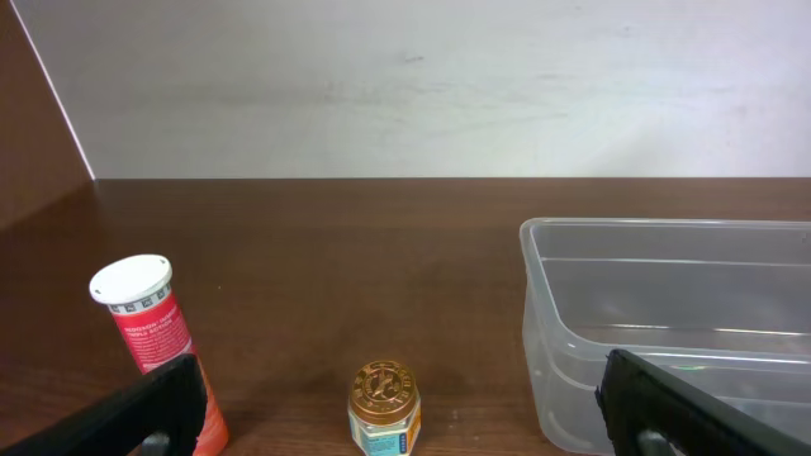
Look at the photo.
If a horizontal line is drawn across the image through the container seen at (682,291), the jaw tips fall below it.
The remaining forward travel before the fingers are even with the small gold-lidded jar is 100 mm.
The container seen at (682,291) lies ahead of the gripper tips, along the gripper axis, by 192 mm.
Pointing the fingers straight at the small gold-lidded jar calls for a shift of 13 mm to the left and 119 mm down.
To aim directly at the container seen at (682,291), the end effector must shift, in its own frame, down.
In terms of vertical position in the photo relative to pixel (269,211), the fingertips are further down.
